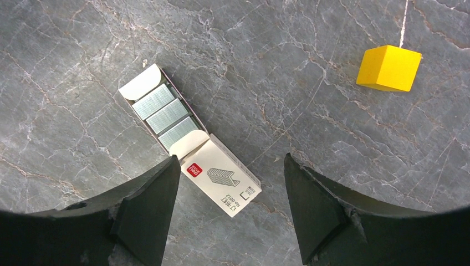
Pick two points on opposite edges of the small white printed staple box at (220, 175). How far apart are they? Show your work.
True size ≈ 6.6 cm
Edges: (182, 137), (248, 203)
Size in pixels = √((248 − 182)² + (203 − 137)²) = 93 px
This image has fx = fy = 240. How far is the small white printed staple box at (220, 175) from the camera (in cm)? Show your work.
Distance = focal length × true size ÷ size in pixels = 240 × 6.6 ÷ 93 = 17.0 cm
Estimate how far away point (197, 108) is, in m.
0.173
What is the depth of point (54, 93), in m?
0.163
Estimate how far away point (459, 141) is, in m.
0.197
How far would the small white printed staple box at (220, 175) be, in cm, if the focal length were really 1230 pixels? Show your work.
Distance = focal length × true size ÷ size in pixels = 1230 × 6.6 ÷ 93 = 87.3 cm
